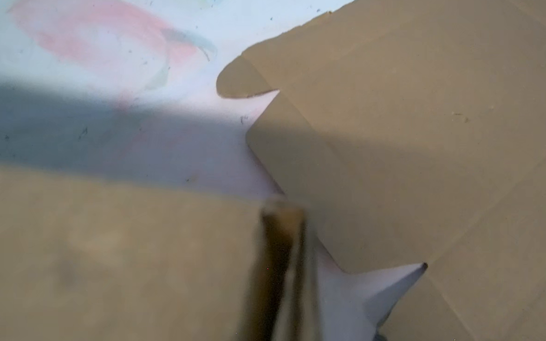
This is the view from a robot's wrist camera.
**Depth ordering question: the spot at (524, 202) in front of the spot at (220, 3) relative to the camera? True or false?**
true

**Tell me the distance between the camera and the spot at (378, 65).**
10.2 inches

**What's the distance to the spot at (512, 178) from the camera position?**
8.1 inches

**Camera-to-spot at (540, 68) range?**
10.0 inches

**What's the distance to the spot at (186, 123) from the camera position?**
9.5 inches

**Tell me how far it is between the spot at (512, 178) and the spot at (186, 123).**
9.5 inches

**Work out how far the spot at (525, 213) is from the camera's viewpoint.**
7.6 inches

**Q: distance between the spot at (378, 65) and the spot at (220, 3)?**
6.3 inches

